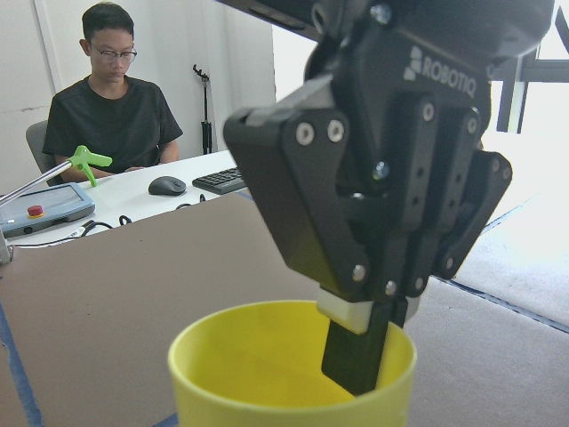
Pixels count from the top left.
<question>What's the depth to pixel (170, 280)?
[a] 26.8 cm
[b] 49.5 cm</question>
<answer>b</answer>
<question>How far from the camera would you say pixel (364, 19) is?
[a] 11.6 cm
[b] 19.1 cm</question>
<answer>a</answer>
<question>Work out whether pixel (34, 215) or pixel (14, 76) is the more distant one.
[a] pixel (34, 215)
[b] pixel (14, 76)</question>
<answer>b</answer>
<question>How far back from the lens is pixel (63, 349)?
[a] 38.7 cm
[b] 86.2 cm
[c] 57.8 cm
[d] 26.0 cm</question>
<answer>a</answer>
<question>How much distance separates the camera from pixel (10, 108)?
[a] 37.8 cm
[b] 119.2 cm
[c] 67.1 cm
[d] 211.5 cm</question>
<answer>d</answer>
<question>What's the range from the camera to pixel (318, 209)?
[a] 5.5 cm
[b] 11.6 cm</question>
<answer>b</answer>
<question>Pixel (364, 19) to pixel (34, 215), how far?
[a] 59.7 cm
[b] 97.7 cm
[c] 160.0 cm</question>
<answer>b</answer>
